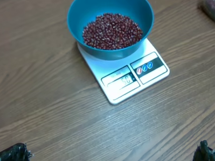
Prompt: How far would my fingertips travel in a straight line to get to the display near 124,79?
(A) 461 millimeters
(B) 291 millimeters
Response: B

